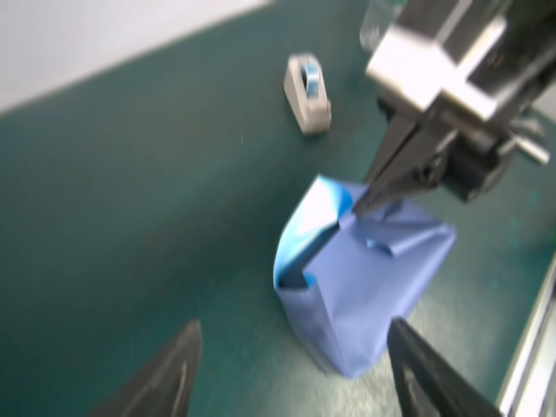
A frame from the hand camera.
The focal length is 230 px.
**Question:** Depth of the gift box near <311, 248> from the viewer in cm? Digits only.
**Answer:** 18.6

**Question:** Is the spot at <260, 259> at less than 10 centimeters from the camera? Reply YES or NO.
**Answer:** NO

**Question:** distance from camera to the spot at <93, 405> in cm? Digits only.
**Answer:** 25.2

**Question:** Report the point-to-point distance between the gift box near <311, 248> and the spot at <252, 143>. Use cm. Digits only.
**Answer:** 24.3

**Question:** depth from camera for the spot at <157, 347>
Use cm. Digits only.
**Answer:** 27.2

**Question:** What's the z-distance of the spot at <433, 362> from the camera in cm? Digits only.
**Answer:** 6.7

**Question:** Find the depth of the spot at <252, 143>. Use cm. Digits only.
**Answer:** 38.0

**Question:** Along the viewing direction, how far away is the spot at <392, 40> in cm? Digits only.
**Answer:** 11.9

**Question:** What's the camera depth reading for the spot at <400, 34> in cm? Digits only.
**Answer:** 11.6

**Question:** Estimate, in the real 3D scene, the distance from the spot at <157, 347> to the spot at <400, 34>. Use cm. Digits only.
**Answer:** 33.9

